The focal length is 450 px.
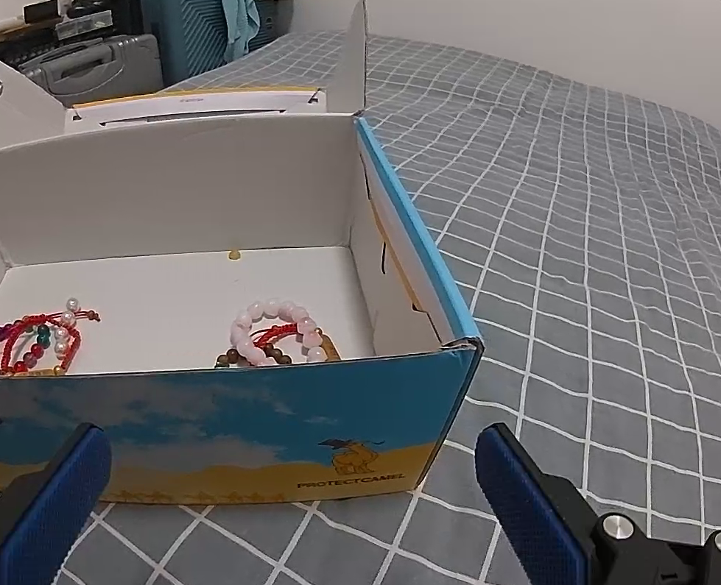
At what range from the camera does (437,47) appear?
1.081 m

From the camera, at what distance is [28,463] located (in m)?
0.162

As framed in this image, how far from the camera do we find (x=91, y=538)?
0.181 m

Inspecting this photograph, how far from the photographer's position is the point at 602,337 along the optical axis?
1.080ft

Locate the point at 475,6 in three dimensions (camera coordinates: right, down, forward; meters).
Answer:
(0.333, -0.762, 1.019)

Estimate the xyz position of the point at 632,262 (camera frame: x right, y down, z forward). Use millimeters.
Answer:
(306, -35, 442)

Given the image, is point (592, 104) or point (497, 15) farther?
point (497, 15)

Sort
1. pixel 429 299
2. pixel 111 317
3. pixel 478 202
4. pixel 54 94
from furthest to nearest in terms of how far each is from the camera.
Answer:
pixel 54 94 → pixel 478 202 → pixel 111 317 → pixel 429 299

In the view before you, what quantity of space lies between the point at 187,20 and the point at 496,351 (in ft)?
3.433

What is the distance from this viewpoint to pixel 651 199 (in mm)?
607

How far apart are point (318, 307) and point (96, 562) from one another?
0.227 meters

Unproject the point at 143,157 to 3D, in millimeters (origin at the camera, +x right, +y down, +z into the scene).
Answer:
(-161, -104, 305)

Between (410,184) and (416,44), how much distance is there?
78.6 cm

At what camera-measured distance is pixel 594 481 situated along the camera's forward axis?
23.0 centimetres

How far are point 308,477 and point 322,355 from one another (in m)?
0.104

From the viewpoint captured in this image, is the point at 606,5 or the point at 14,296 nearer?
the point at 14,296

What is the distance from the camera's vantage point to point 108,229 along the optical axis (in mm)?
337

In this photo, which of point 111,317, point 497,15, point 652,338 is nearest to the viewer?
point 111,317

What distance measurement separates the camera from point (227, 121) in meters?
0.303

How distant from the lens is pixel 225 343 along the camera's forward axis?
0.294m

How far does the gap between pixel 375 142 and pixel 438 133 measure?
0.470 m

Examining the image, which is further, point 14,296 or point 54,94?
point 54,94
